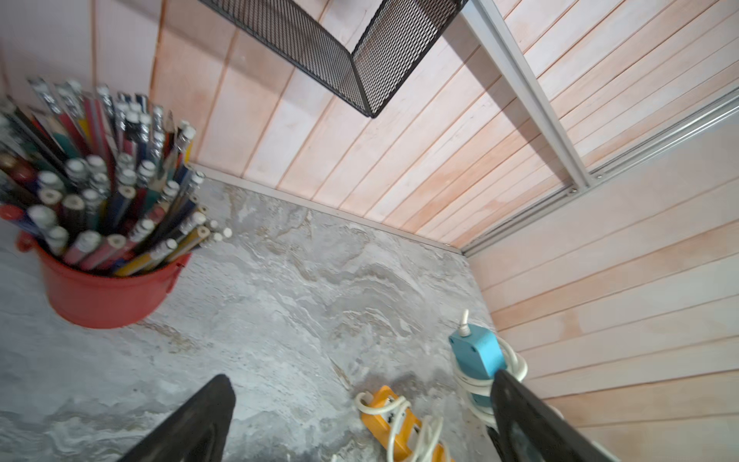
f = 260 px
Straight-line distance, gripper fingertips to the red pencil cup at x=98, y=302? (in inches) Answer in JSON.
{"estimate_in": 9.1}
